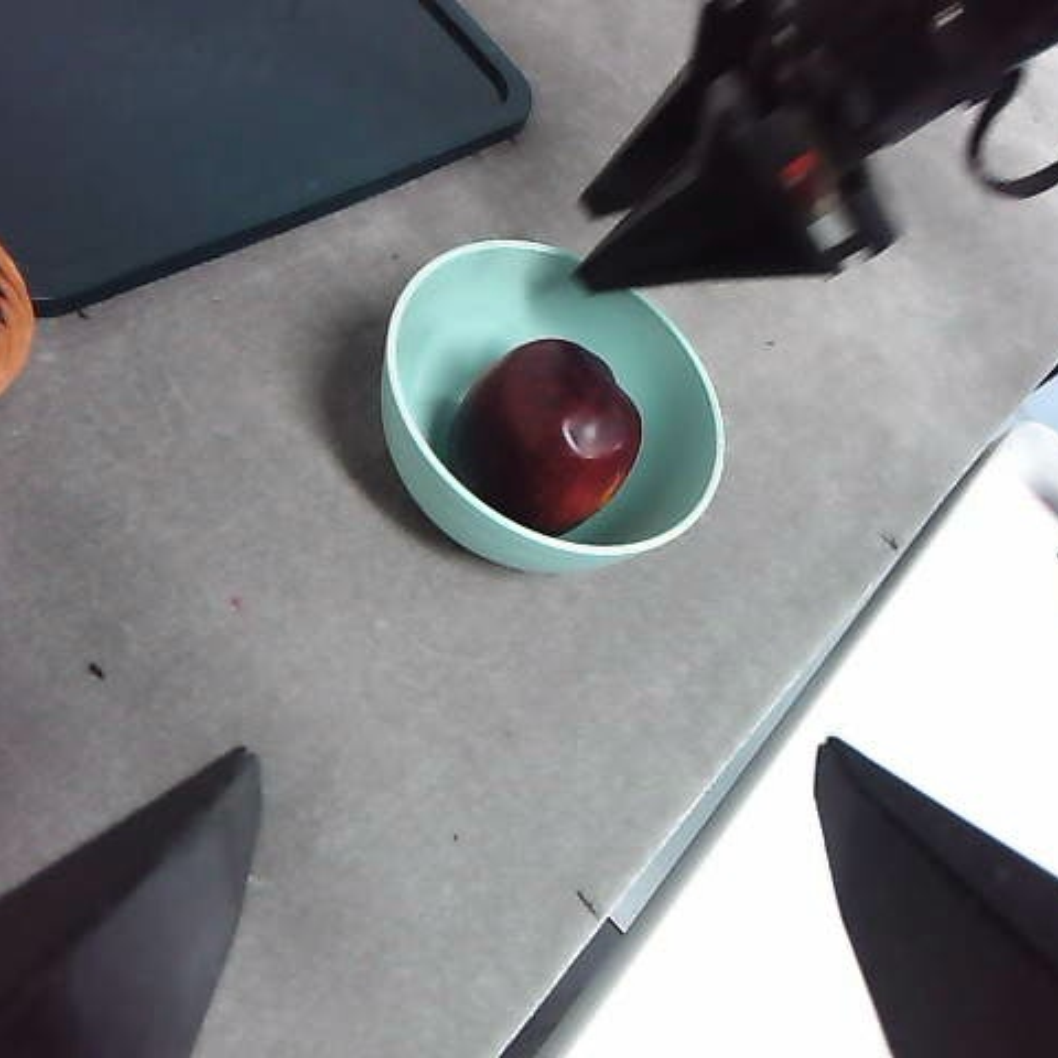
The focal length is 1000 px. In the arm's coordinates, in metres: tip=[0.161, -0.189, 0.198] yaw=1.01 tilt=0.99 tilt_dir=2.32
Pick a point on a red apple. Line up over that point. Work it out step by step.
Red apple: pixel (547, 435)
Going straight down, the gripper lands at: (300, 999)
Gap right in the image: about 0.048 m
Gap up in the image: about 0.158 m
Image right, in the arm's axes = (cos(yaw), sin(yaw)) = (cos(1.01), sin(1.01)) = (0.532, 0.847)
Image up, in the arm's axes = (-sin(yaw), cos(yaw)) = (-0.847, 0.532)
Move = gap right * image right + gap up * image up = 0.048 * (0.532, 0.847) + 0.158 * (-0.847, 0.532) = (-0.108, 0.125) m
New position = tip + move = (0.161, -0.189) + (-0.108, 0.125) = (0.053, -0.064) m
Distance to move = sqrt((-0.108)^2 + 0.125^2) = 0.165 m
Lined up before moving (within 0.02 m)? 0.165 >= 0.02, so no
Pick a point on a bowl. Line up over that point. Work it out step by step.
Bowl: pixel (497, 296)
Going straight down, the gripper lands at: (300, 999)
Gap right in the image: about 0.035 m
Gap up in the image: about 0.229 m
Image right, in the arm's axes = (cos(yaw), sin(yaw)) = (cos(1.01), sin(1.01)) = (0.532, 0.847)
Image up, in the arm's axes = (-sin(yaw), cos(yaw)) = (-0.847, 0.532)
Move = gap right * image right + gap up * image up = 0.035 * (0.532, 0.847) + 0.229 * (-0.847, 0.532) = (-0.175, 0.151) m
New position = tip + move = (0.161, -0.189) + (-0.175, 0.151) = (-0.014, -0.038) m
Distance to move = sqrt((-0.175)^2 + 0.151^2) = 0.231 m
Lined up before moving (within 0.02 m)? 0.231 >= 0.02, so no
